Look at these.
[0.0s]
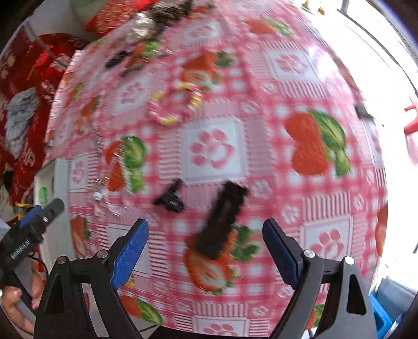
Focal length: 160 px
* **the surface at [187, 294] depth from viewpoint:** 161 mm
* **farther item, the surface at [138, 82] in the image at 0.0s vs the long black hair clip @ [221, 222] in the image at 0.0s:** the surface at [138, 82] in the image at 0.0s
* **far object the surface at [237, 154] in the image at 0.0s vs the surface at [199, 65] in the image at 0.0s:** the surface at [199, 65] in the image at 0.0s
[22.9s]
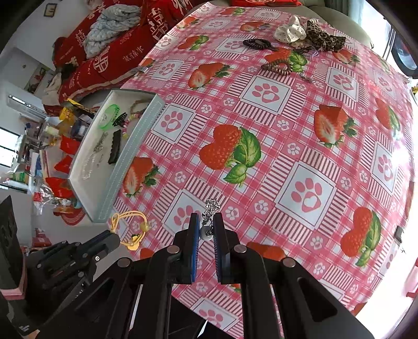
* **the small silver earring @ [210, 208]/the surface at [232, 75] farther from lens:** the surface at [232, 75]
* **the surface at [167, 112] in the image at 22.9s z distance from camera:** 291 mm
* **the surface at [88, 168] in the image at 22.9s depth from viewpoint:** 348 mm
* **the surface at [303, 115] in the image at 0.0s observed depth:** 152 mm
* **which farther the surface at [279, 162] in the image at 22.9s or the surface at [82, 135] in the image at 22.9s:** the surface at [82, 135] in the image at 22.9s
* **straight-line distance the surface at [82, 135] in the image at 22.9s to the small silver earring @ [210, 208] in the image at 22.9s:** 830 mm
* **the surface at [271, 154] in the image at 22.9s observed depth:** 211 mm
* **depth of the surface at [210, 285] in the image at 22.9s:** 202 mm
